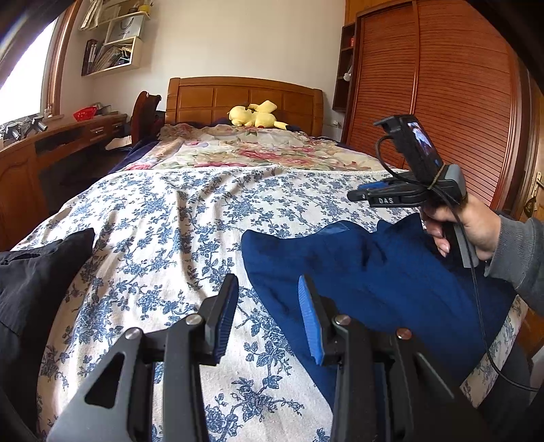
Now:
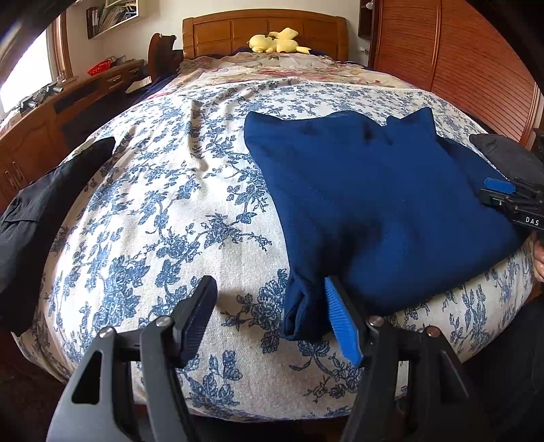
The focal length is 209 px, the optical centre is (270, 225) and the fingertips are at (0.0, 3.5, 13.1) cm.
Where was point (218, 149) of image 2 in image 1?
[216, 278]
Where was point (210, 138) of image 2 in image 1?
[204, 258]
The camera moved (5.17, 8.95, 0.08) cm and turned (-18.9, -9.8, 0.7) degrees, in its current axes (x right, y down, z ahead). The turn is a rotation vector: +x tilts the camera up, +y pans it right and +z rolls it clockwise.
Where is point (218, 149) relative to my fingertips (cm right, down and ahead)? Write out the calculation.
Match in image 1: (216, 278)
Lens distortion: too large to triangulate
Depth by eye ≈ 28.6 cm
Right of the camera ≈ -7.6 cm
Down from the camera ≈ -11.2 cm
From the fingertips = (right, down, depth) - fingertips = (-7.6, -11.2, 28.6) - (0.0, 3.5, 13.1) = (-7.6, -14.7, 15.5) cm
Between the fingers? no
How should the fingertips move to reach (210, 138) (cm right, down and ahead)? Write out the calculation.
Match in image 1: (204, 258)
Lens distortion: too large to triangulate
Depth by eye ≈ 30.8 cm
Right of the camera ≈ -9.7 cm
Down from the camera ≈ -14.1 cm
From the fingertips = (right, down, depth) - fingertips = (-9.7, -14.1, 30.8) - (0.0, 3.5, 13.1) = (-9.7, -17.6, 17.7) cm
Between the fingers? no
